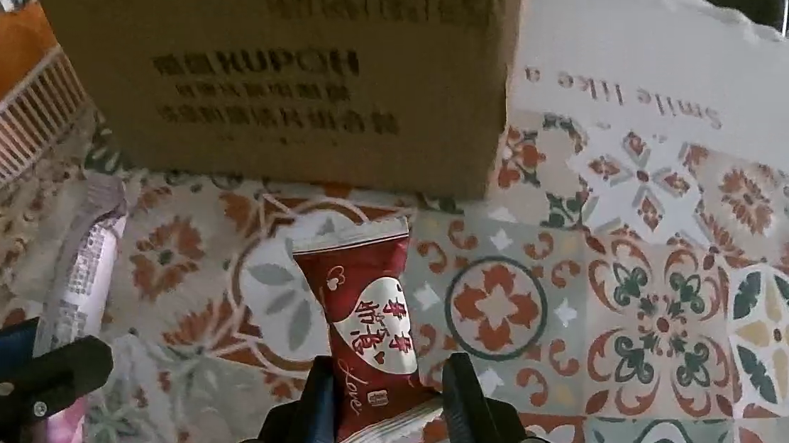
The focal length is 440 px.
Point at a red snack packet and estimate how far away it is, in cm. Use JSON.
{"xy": [353, 268], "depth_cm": 11.9}
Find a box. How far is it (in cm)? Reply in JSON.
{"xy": [321, 21], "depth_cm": 14.5}
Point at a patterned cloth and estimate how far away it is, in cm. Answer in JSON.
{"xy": [720, 319], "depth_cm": 19.0}
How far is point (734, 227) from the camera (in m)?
0.217
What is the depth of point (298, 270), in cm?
22.1
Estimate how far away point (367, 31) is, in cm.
14.6
